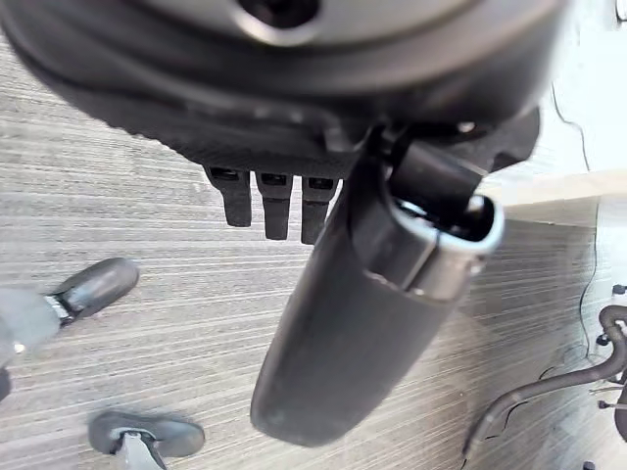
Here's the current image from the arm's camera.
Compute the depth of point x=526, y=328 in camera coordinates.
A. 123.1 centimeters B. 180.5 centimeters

A

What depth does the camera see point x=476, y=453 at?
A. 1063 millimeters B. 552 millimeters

A

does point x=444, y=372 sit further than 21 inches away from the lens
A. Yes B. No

A

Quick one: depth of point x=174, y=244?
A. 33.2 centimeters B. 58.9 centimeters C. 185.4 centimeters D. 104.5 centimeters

B

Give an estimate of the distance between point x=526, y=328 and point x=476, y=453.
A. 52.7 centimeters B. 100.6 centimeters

A

